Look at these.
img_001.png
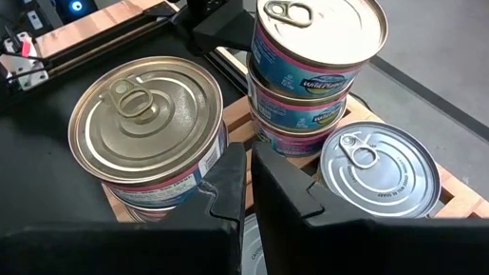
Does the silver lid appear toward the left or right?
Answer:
left
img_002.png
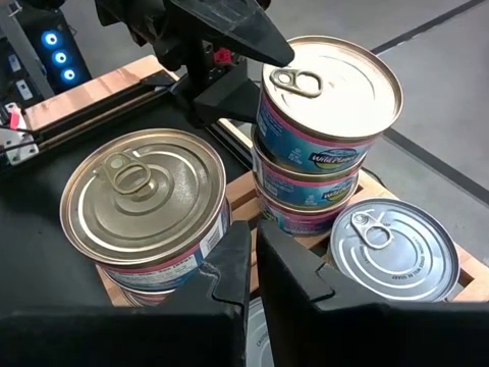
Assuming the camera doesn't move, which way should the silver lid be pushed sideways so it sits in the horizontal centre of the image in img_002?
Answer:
right
